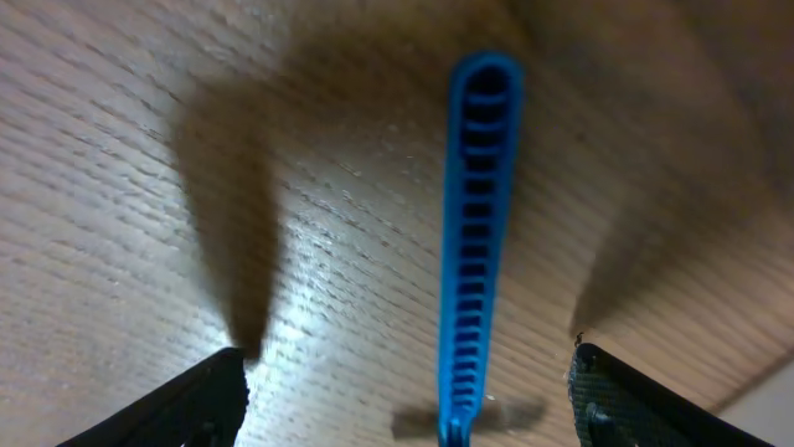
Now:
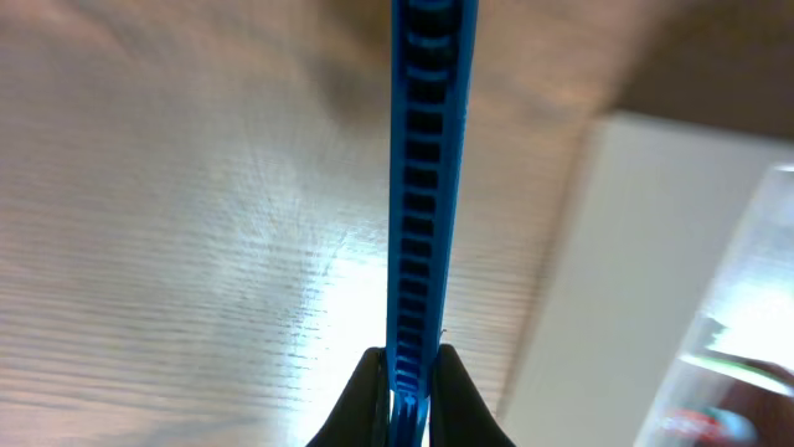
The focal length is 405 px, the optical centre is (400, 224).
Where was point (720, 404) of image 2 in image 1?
out of view
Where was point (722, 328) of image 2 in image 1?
out of view
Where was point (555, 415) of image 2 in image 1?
out of view
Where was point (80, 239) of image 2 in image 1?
out of view
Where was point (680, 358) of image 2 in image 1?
out of view
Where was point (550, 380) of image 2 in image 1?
out of view
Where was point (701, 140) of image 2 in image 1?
out of view
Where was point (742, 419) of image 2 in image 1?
out of view
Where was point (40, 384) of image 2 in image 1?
out of view
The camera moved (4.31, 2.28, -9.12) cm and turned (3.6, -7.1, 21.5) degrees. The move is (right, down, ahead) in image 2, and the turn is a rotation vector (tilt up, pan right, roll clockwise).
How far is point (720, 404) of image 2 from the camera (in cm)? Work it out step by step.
In image 1: out of view, so can't triangulate
Estimated depth ≈ 26.6 cm
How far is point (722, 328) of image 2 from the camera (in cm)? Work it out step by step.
In image 1: out of view, so can't triangulate
Estimated depth ≈ 24.0 cm
